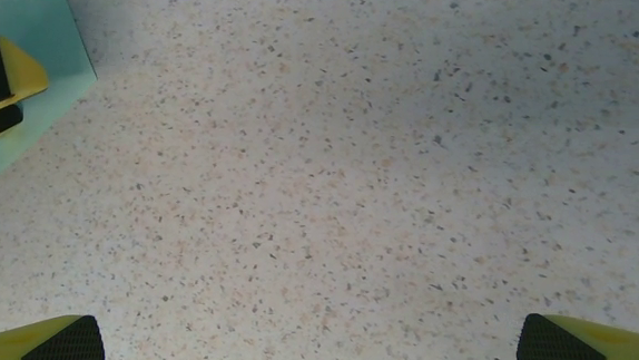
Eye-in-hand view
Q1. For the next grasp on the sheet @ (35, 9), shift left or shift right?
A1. left

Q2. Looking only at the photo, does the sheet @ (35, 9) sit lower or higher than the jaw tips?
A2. higher

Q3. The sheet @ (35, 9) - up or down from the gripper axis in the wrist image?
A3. up

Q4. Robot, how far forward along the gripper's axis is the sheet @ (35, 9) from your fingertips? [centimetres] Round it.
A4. 32

